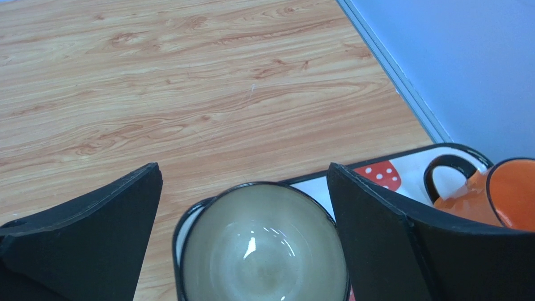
**Where does the orange mug located at (x=506, y=193) sit laterally compared with the fingertips? Tell me briefly.**
Best guess: 22.6 cm right.

**Work out how far left or right the greenish bowl located at (x=265, y=244) is from the claw. Answer in a sentence.**
It comes to 1.9 cm right.

**Along the approach direction, how far must the gripper still advance to reach the greenish bowl located at (x=265, y=244)? Tell me briefly.**
1.1 cm along the approach axis.

**How much more must the gripper move forward for its fingers to be level with the orange mug located at (x=506, y=193)? Tell me briefly.**
Close to 3.9 cm.

